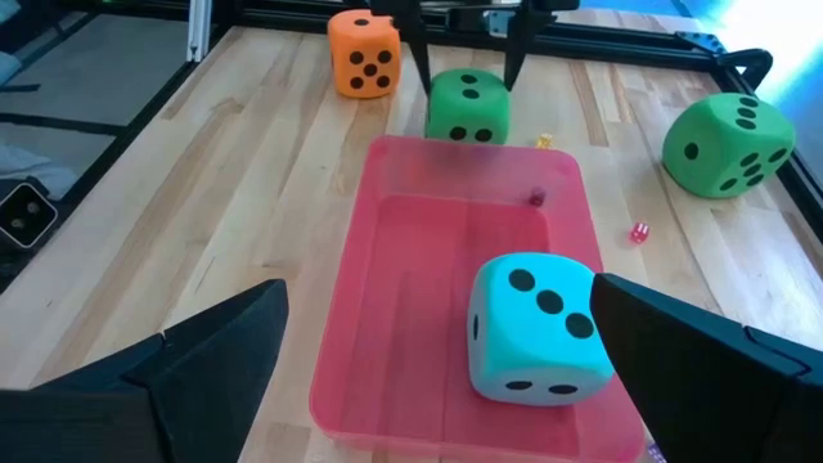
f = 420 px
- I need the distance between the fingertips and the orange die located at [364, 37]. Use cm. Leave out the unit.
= 43.9
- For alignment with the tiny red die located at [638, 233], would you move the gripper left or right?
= right
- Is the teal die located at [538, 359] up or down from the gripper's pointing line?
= down
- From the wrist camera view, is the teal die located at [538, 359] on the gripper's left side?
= no
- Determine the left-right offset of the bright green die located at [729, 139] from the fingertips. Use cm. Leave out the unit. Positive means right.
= 29.1
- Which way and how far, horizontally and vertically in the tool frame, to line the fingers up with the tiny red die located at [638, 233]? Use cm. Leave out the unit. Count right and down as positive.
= [20.6, 8.6]
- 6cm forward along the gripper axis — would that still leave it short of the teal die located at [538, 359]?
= yes
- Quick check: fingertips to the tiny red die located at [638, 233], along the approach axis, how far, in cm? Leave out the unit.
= 27.3
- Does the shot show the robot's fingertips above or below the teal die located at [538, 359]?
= above
